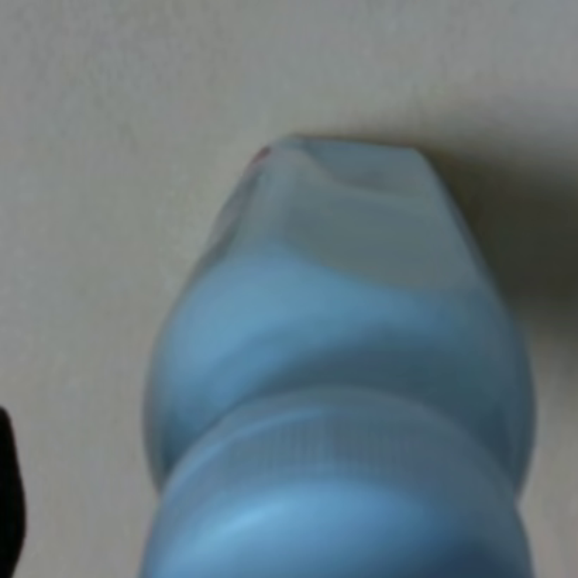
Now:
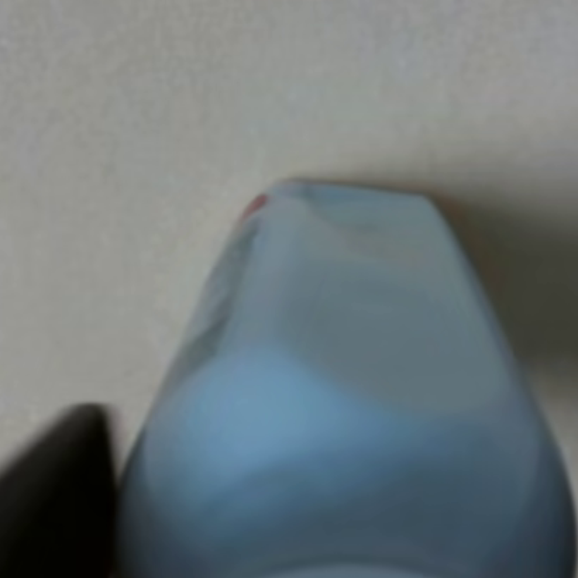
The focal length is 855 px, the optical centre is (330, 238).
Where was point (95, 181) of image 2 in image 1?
[111, 141]
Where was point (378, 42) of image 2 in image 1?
[371, 10]
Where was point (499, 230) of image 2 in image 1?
[485, 184]
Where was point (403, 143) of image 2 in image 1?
[395, 103]
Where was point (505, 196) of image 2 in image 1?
[490, 152]
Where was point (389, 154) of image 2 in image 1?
[382, 113]
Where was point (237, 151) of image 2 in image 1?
[242, 112]
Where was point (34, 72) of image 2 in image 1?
[55, 40]
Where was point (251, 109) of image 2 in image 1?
[254, 73]
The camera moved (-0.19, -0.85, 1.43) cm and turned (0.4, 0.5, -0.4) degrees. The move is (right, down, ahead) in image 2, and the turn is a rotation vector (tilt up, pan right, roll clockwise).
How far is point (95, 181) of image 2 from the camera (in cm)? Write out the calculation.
Match in image 1: (111, 141)
Lens distortion: small
Without the rotation = (111, 141) rotated by (-0.4, -0.5, 0.4) degrees = (104, 145)
Shift in y = 145 - 181 = -36 px
Pixels from centre = 145 - 238 = -93 px
Depth = (focal length × move down - pixels from centre × move ahead) / shift = (855 × (-0.85) - (-93) × 1.43) / (-36) = (-726.75 - (-132.99)) / (-36) = -593.76 / (-36) = 16.5 cm
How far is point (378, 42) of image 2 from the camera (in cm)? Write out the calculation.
Match in image 1: (371, 10)
Lens distortion: small
Without the rotation = (371, 10) rotated by (-0.4, -0.5, 0.4) degrees = (365, 17)
Shift in y = 17 - 42 = -25 px
Pixels from centre = 17 - 238 = -221 px
Depth = (focal length × move down - pixels from centre × move ahead) / shift = (855 × (-0.85) - (-221) × 1.43) / (-25) = (-726.75 - (-316.03)) / (-25) = -410.72 / (-25) = 16.4 cm
